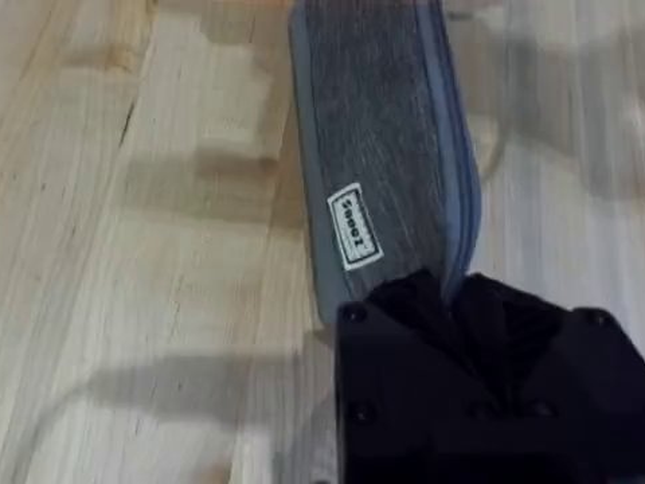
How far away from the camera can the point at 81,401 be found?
0.769 feet

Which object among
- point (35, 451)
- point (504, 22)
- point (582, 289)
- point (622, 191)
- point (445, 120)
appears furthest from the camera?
point (504, 22)

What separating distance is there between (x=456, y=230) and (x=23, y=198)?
0.226 meters

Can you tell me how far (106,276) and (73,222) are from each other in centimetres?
3.6

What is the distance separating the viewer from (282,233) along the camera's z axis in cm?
27.2

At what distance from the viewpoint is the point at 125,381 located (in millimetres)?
239

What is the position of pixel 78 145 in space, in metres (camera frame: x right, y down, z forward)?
(-0.137, -0.054, 0.277)

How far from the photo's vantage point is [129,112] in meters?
0.287

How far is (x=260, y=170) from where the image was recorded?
28.3 centimetres

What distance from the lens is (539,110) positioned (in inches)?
12.42

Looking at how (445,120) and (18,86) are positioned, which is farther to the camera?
(18,86)

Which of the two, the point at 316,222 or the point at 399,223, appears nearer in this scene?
the point at 399,223

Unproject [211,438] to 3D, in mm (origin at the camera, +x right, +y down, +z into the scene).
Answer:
(-53, 94, 234)

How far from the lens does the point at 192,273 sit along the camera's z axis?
0.851ft

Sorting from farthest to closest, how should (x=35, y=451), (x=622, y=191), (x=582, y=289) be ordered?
(x=622, y=191), (x=582, y=289), (x=35, y=451)

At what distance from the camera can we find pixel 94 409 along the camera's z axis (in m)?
0.234

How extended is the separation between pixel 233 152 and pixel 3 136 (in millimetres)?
127

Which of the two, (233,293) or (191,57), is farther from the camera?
(191,57)

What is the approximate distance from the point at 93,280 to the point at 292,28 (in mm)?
187

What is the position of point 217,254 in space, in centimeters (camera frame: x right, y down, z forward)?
(-5.7, 0.7, 26.4)

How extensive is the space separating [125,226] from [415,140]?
0.160 meters

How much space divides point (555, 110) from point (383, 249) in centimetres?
18.1

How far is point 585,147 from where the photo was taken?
1.016ft
